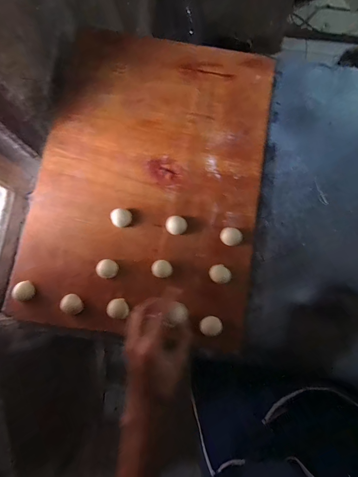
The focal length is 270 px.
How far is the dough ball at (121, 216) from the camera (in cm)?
49.7
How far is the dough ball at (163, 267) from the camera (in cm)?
48.1
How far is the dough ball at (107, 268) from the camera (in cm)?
48.0
